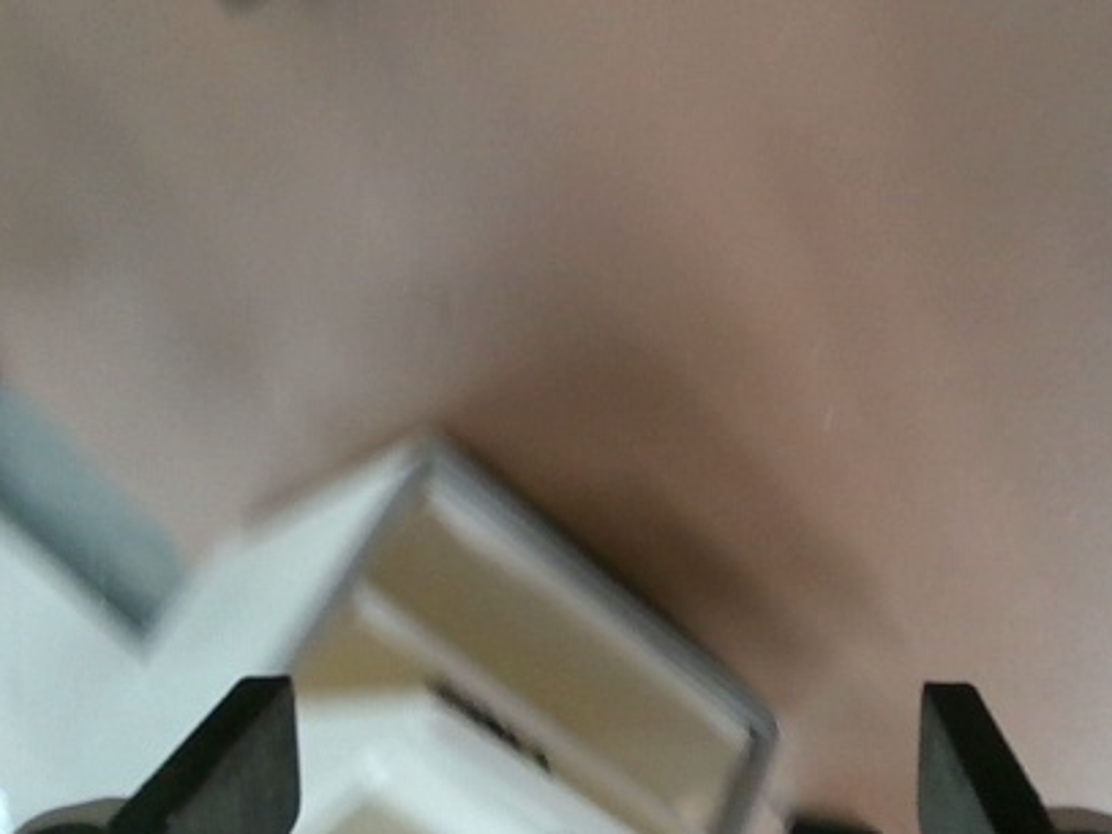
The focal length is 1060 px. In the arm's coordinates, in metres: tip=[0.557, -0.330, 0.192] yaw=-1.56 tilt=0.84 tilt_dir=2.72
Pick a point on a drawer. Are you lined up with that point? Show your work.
Drawer: at (475, 655)
Where the gripper would land if it went straight down: (942, 73)
Gap right in the image ≈ -0.161 m
Gap up in the image ≈ -0.337 m
Image right, in the arm's axes = (cos(yaw), sin(yaw)) = (cos(-1.56), sin(-1.56)) = (0.011, -1.000)
Image up, in the arm's axes = (-sin(yaw), cos(yaw)) = (1.000, 0.011)
Move = gap right × image right + gap up × image up = -0.161 × (0.011, -1.000) + (-0.337) × (1.000, 0.011) = (-0.339, 0.157) m
New position = tip + move = (0.557, -0.330) + (-0.339, 0.157) = (0.218, -0.173) m
Distance to move = √((-0.339)² + 0.157²) = 0.374 m
Lined up (within 0.02 m)? 0.374 ≥ 0.02, so no
